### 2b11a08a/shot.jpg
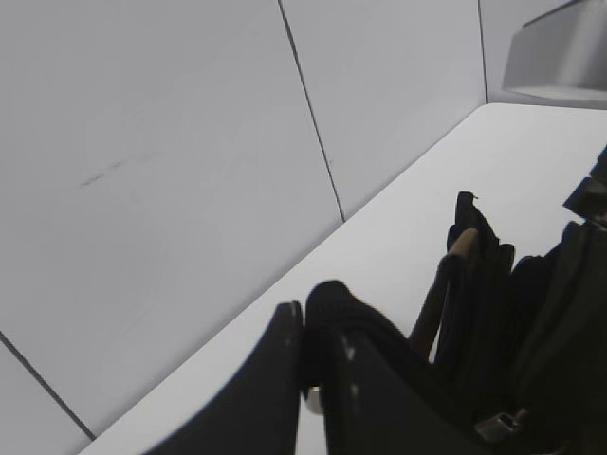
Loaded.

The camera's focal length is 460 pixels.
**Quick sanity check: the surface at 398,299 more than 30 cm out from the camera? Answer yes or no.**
yes

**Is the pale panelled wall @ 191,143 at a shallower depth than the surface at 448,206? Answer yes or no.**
yes

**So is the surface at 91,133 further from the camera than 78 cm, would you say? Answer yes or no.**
no

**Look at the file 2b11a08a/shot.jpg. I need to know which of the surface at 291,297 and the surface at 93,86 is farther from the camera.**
Given the surface at 291,297 and the surface at 93,86, the farther one from the lens is the surface at 291,297.

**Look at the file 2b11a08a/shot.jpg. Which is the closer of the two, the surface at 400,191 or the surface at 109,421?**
When the surface at 400,191 and the surface at 109,421 are compared by distance to the camera, the closer is the surface at 109,421.

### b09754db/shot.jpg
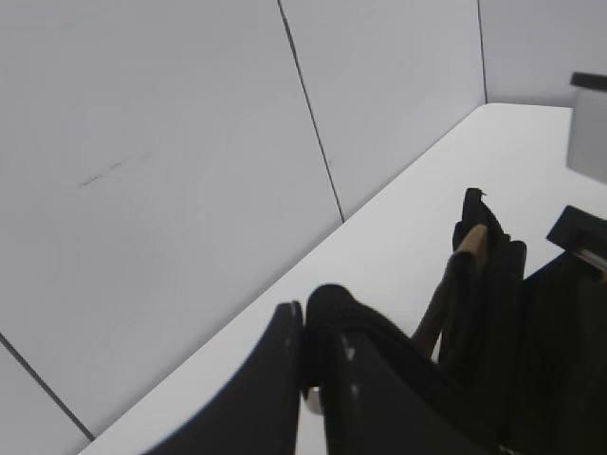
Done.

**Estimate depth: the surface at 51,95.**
The camera sees the surface at 51,95 at a depth of 37 cm.

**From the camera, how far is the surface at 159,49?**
Looking through the camera, the surface at 159,49 is about 41 cm away.

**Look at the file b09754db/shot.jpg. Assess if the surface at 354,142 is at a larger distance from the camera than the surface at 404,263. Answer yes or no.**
yes

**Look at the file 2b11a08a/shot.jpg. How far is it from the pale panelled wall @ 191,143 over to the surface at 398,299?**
The Euclidean distance from the pale panelled wall @ 191,143 to the surface at 398,299 measures 26 cm.

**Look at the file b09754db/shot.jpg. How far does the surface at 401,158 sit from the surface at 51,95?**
A string stretched from the surface at 51,95 to the surface at 401,158 would measure 45 cm.

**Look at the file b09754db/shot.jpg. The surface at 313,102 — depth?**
The camera depth at the surface at 313,102 is 54 cm.

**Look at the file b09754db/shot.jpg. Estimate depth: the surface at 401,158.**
The surface at 401,158 lies at roughly 67 cm from the camera.

